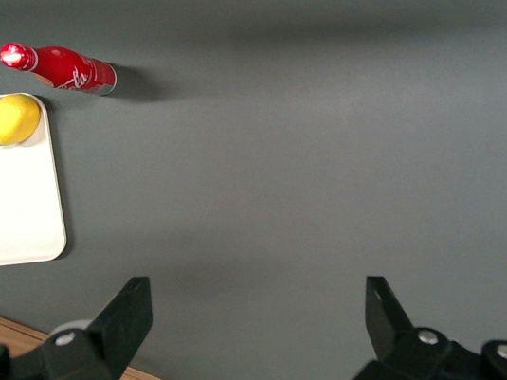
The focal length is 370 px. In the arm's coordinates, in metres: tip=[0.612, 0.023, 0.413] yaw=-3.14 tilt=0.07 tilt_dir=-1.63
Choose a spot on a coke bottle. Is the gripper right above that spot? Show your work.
Coke bottle: pixel (57, 66)
Going straight down, the gripper lands at: (271, 174)
Offset right in the image ≈ -0.256 m
Offset up in the image ≈ 0.150 m
Image right, in the arm's axes = (cos(yaw), sin(yaw)) = (cos(-3.14), sin(-3.14)) = (-1.000, -0.002)
Image up, in the arm's axes = (-sin(yaw), cos(yaw)) = (0.002, -1.000)
Move = offset right × image right + offset up × image up = -0.256 × (-1.000, -0.002) + 0.150 × (0.002, -1.000) = (0.256, -0.149) m
Target = tip + move = (0.612, 0.023) + (0.256, -0.149) = (0.868, -0.126) m
Distance to move = √(0.256² + (-0.149)²) = 0.296 m
Lined up (within 0.02 m)? 0.296 ≥ 0.02, so no
